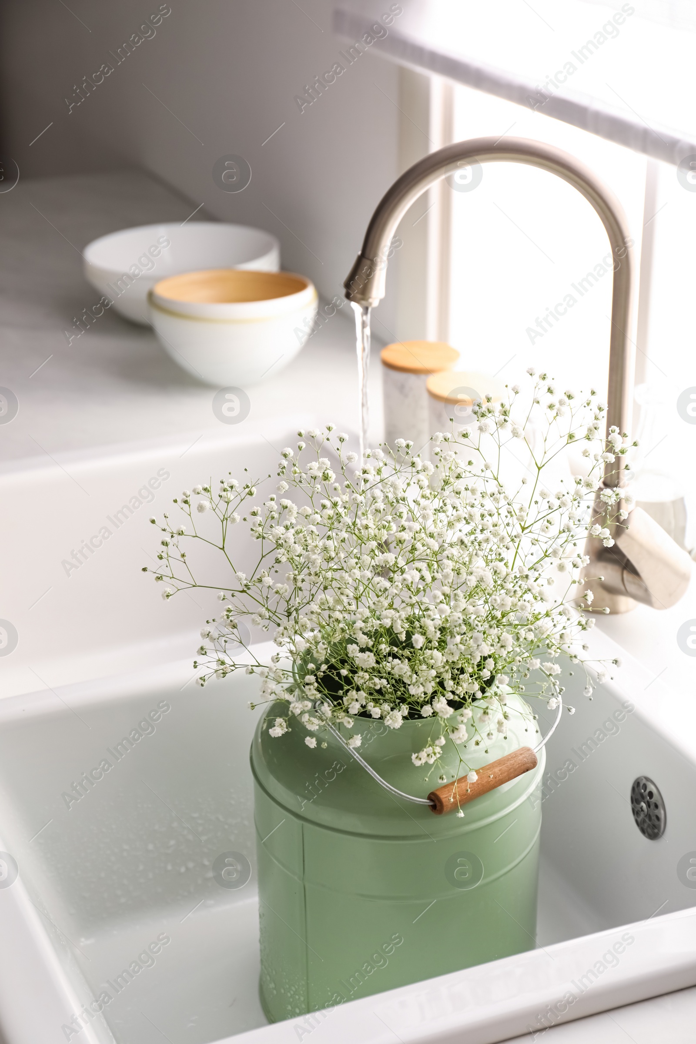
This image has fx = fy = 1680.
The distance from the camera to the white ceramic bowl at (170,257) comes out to 1.97 metres.
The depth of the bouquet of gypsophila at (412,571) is 1.01 metres.
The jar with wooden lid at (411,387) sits 1.53 metres from the camera.
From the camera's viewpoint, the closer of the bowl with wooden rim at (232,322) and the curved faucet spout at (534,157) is the curved faucet spout.
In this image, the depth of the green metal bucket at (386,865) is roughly 1.03 metres.
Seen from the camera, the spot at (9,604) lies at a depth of 1.54 metres.
